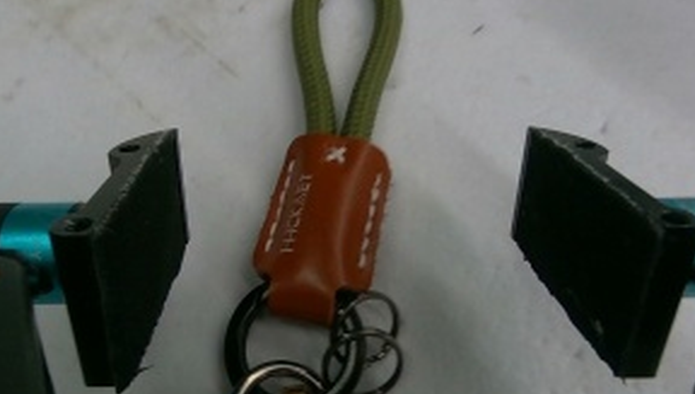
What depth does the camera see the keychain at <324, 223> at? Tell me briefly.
I'd say 10.3 cm.
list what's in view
A keychain with a green cord loop, a brown leather piece and several metal rings, plus two black gripper jaws with teal parts behind them.
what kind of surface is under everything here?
A plain whitish surface with faint marks.
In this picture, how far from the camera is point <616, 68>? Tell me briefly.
The camera is 14.3 cm from point <616, 68>.
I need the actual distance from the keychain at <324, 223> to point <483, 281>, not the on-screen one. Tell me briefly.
Close to 3.6 cm.
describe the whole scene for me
A keychain lies on a pale surface between two open black gripper jaws. It has a green braided cord loop at the top, a brown leather section with white stitching in the middle, and metal rings at the bottom. The rings run off the lower edge of the frame and the loop is cut off at the top.
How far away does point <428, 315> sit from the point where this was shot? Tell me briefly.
Looks like 10.8 cm.
